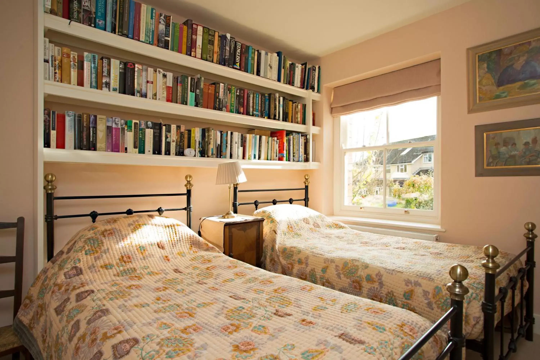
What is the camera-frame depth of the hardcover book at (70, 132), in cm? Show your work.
Opposite edges: (69, 111), (69, 149)
True size across the line of sight ≈ 24.6 cm
Size in the image = 149 − 111 = 38 px
Focal length ≈ 310 px
Depth = focal length × true size ÷ size in the image = 310 × 24.6 ÷ 38 = 200.7 cm
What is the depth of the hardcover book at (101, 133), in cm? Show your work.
Opposite edges: (101, 115), (101, 151)
True size across the line of sight ≈ 24.3 cm
Size in the image = 151 − 115 = 36 px
Depth = focal length × true size ÷ size in the image = 310 × 24.3 ÷ 36 = 209.2 cm
